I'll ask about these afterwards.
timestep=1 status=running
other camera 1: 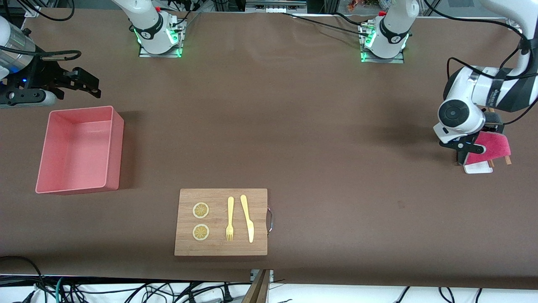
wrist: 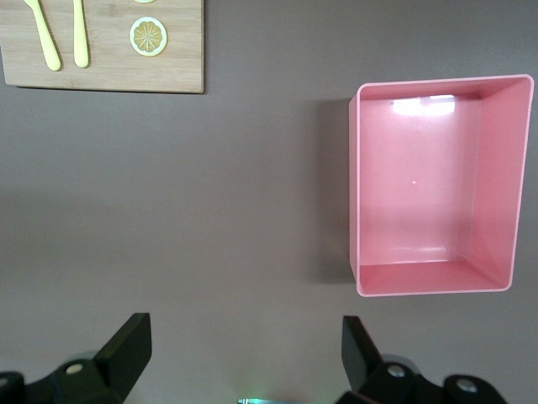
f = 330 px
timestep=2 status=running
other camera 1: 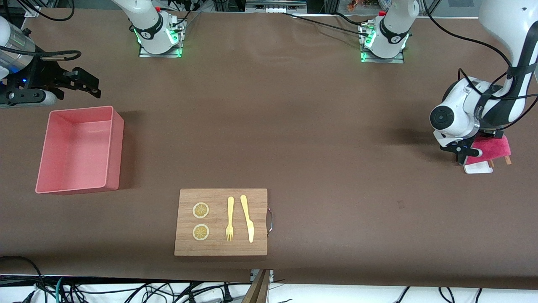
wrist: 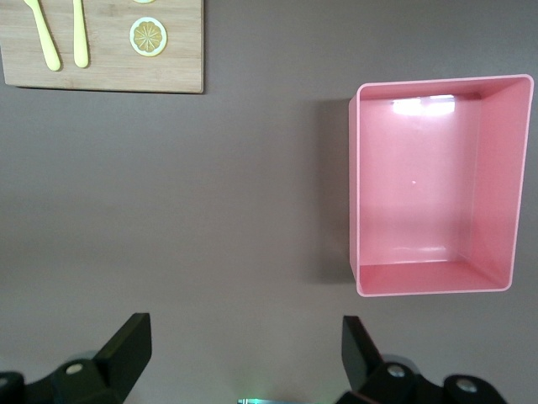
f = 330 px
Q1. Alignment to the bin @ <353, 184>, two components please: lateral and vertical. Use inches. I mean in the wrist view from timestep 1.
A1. 5.7 inches to the right, 1.9 inches up

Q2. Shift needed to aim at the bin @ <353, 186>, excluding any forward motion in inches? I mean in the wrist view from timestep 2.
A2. 5.7 inches to the right, 1.8 inches up

